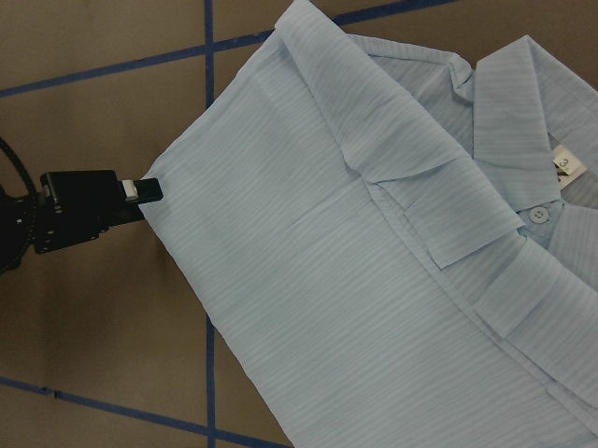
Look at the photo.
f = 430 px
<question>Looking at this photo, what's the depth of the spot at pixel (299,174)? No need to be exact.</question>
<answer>40 cm.</answer>
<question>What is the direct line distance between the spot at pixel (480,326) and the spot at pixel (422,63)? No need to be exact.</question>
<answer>21 cm.</answer>
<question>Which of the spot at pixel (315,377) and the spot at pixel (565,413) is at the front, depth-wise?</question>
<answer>The spot at pixel (565,413).</answer>
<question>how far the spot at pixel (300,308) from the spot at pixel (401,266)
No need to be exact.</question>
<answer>10 cm.</answer>
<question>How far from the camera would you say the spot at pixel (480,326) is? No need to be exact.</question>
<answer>33 cm.</answer>
